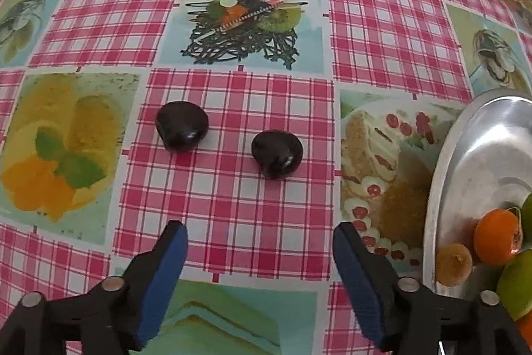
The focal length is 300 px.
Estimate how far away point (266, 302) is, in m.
0.139
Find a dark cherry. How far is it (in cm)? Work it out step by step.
Pixel: (181, 123)
Edge pixels: (156, 126), (208, 126)
Size in the image = 208 - 156 = 52 px
Actual size ~ 2.8 cm
Depth = focal length * actual size / size in the image = 300 * 2.8 / 52 = 16.2 cm
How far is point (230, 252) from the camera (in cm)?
14.8
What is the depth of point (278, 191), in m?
0.161
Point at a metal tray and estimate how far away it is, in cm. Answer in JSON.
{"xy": [506, 146], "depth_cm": 17.1}
